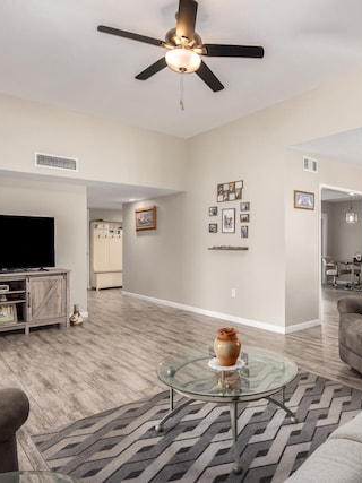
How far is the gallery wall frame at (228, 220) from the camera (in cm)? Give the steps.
Opposite edges: (229, 208), (229, 233)
Real span: about 37.9 cm
Span in pixels = 233 - 208 = 25 px
Focal length: about 370 px
Distance from the camera = focal length * real span / span in pixels = 370 * 37.9 / 25 = 560.9 cm
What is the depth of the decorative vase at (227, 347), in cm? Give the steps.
Opposite edges: (227, 327), (227, 366)
Real span: about 23.3 cm
Span in pixels = 366 - 327 = 39 px
Distance from the camera = focal length * real span / span in pixels = 370 * 23.3 / 39 = 221.1 cm
